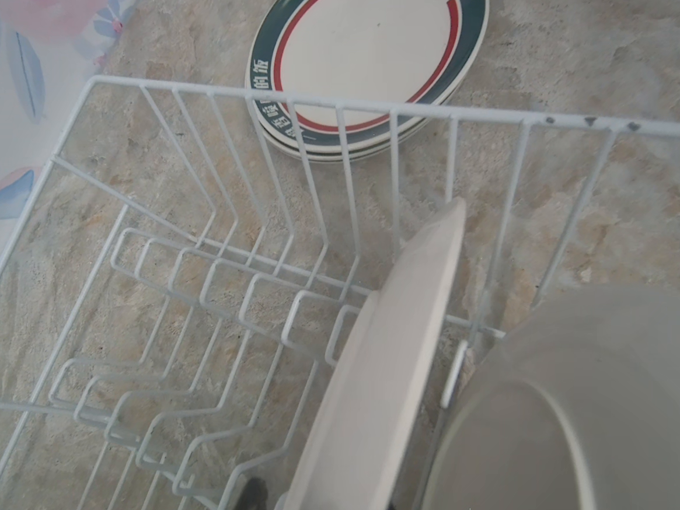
the surface at [39, 316] camera distance - 345 mm
the surface at [267, 189] depth estimate - 317 mm
less depth (the surface at [276, 72] vs the surface at [212, 491]) - The surface at [212, 491]
